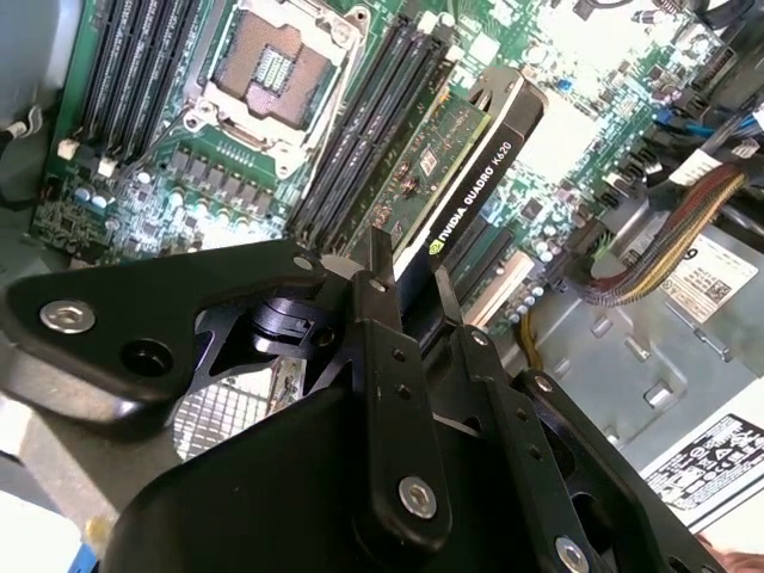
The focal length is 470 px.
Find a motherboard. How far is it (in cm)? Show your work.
Position in the image: (221, 122)
Endpoints: (47, 165), (648, 165)
Span in pixels = 648 - 47 = 601 px
True span ≈ 36.4 cm
Distance = focal length * true span / span in pixels = 470 * 36.4 / 601 = 28.5 cm
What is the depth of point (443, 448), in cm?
8.4
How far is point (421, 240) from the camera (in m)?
0.133
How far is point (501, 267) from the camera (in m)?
0.326
